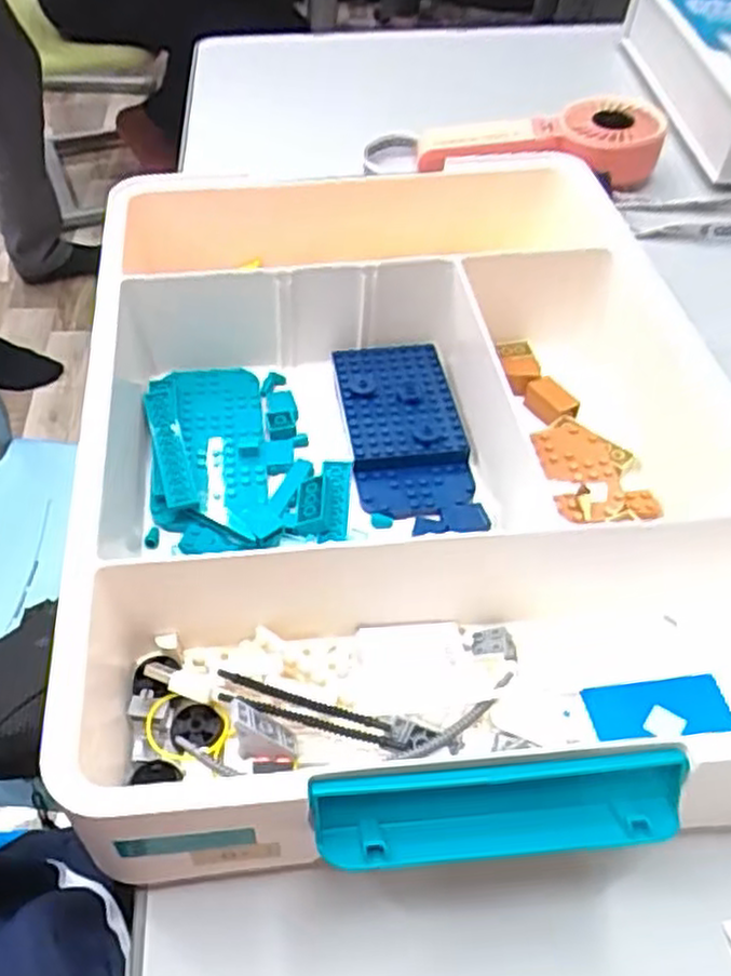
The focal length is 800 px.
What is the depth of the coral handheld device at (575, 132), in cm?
62.8
